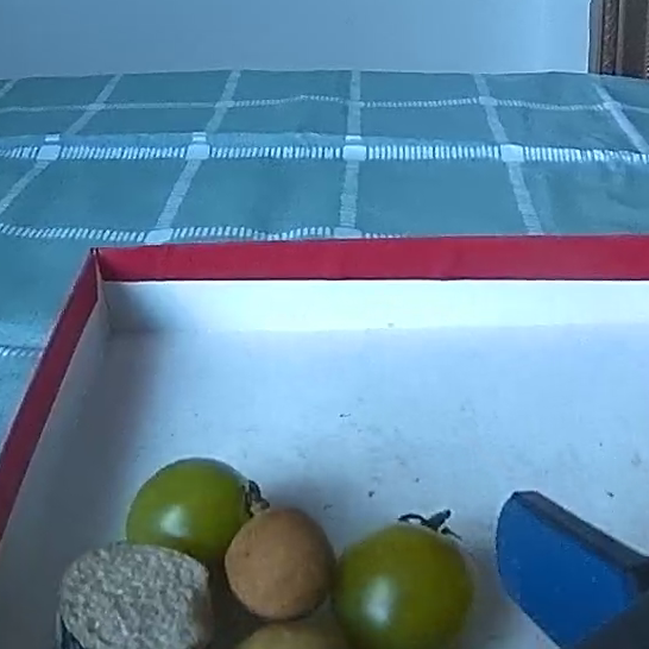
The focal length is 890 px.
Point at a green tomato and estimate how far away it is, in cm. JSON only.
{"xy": [195, 503], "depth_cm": 20.7}
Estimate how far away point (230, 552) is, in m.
0.196
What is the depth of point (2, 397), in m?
0.308
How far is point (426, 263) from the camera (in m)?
0.318
